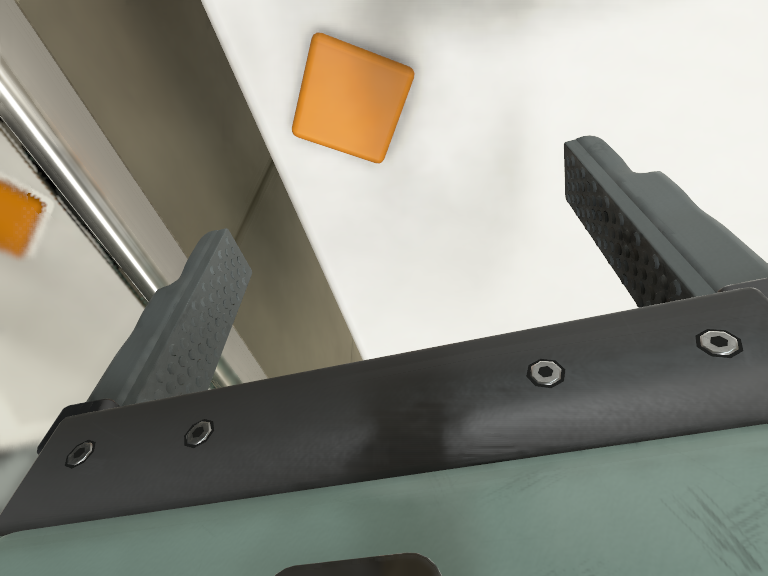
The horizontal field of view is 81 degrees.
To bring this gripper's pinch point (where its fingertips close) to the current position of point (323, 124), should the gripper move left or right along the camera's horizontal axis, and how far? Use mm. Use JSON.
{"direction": "left", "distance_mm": 34}

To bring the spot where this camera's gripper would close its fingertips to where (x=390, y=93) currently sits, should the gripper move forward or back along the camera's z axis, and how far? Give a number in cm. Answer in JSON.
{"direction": "forward", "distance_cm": 7.3}

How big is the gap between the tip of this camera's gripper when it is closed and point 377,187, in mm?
118

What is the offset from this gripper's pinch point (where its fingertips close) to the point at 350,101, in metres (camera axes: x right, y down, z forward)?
(-0.020, -0.068, 0.075)

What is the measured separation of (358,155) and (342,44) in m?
0.054

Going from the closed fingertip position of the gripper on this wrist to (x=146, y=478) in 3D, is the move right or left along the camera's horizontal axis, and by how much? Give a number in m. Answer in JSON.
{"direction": "left", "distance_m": 0.036}

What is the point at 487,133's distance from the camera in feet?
0.801

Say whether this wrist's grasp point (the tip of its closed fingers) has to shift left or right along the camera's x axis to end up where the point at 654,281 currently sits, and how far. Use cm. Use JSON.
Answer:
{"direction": "right", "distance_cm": 5.2}

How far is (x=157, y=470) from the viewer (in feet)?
0.209

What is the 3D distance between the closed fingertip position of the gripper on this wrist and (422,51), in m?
0.114

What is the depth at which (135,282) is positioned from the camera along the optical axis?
213 mm

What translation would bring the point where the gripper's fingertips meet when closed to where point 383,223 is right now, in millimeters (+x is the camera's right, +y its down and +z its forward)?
(-3, -15, 128)

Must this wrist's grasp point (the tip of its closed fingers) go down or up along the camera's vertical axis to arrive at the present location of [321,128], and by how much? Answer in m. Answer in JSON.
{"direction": "up", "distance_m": 0.058}

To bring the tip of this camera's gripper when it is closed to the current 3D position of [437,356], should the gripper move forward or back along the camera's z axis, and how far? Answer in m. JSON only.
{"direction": "back", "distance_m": 0.085}

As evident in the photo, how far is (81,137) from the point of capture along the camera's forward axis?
184mm

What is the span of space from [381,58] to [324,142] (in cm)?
5.0

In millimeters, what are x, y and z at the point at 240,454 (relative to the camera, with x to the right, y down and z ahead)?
(-20, 23, 62)

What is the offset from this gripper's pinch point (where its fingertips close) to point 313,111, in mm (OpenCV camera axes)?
(-39, -65, 78)

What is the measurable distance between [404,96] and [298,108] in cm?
5.4

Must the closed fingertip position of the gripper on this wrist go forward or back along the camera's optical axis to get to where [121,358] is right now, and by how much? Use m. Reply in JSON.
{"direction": "back", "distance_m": 0.041}
